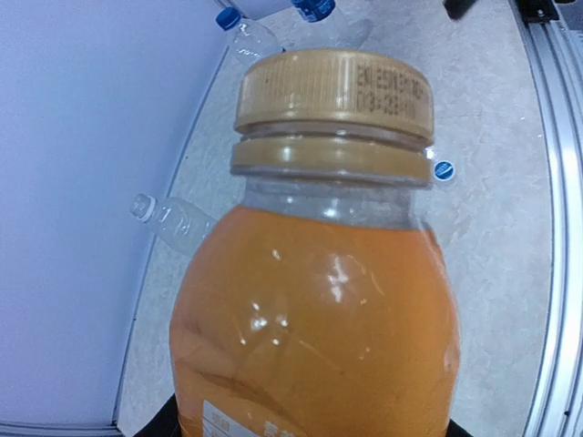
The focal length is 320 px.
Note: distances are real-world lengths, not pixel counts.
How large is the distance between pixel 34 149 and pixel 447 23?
782 millimetres

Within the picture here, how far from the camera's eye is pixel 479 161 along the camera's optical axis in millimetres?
350

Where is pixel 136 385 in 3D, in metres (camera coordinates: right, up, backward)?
(-0.321, -0.342, -0.546)

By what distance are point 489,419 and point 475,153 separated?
0.314 meters

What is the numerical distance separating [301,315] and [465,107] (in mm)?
439

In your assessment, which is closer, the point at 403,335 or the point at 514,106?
the point at 403,335

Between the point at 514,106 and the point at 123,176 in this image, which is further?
the point at 123,176

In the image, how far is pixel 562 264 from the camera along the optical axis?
258 millimetres

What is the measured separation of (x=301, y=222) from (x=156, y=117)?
0.738 meters

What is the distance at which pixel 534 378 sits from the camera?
0.237 metres

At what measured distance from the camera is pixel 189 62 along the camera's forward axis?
744 mm

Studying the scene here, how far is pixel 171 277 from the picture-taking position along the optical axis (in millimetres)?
588

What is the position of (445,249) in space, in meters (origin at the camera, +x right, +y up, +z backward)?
(0.177, -0.036, -0.342)

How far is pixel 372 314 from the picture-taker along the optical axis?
5.3 cm

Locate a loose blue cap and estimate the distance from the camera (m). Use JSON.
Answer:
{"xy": [444, 169], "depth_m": 0.364}

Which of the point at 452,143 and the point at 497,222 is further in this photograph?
the point at 452,143

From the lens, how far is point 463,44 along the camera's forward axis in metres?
0.414

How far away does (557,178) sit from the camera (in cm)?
28.6

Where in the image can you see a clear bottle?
(168, 219)
